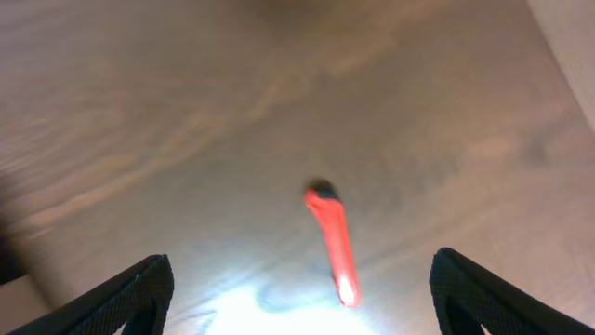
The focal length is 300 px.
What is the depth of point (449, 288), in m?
0.084
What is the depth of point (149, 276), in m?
0.082
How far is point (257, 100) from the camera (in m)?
0.361
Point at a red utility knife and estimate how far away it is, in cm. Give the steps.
Location: (323, 203)
Edges: (317, 184), (359, 303)
Apparent span = √((359 − 317)² + (303 − 184)²) = 126 px
Actual span ≈ 15.3 cm
Depth = focal length × actual span ÷ apparent span = 300 × 15.3 ÷ 126 = 36.4 cm
